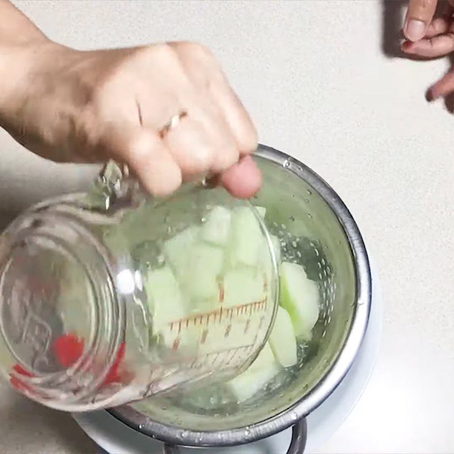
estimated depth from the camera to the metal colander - 77.5 centimetres
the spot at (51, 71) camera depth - 64.6 centimetres
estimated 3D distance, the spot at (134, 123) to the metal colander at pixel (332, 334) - 26.2 centimetres
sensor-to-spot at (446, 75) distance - 90.7 centimetres
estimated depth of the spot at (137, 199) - 63.5 centimetres
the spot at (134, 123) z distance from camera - 59.3 centimetres
